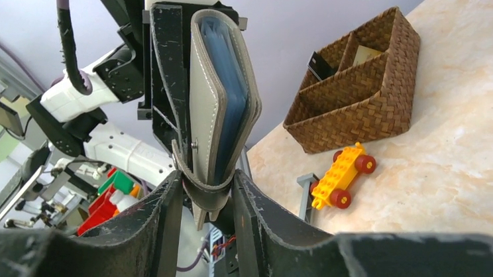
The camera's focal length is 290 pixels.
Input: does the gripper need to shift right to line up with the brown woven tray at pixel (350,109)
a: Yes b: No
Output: a
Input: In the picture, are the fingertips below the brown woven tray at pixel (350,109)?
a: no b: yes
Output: b
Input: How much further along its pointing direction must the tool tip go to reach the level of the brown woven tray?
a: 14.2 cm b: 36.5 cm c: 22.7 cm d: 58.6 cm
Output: c
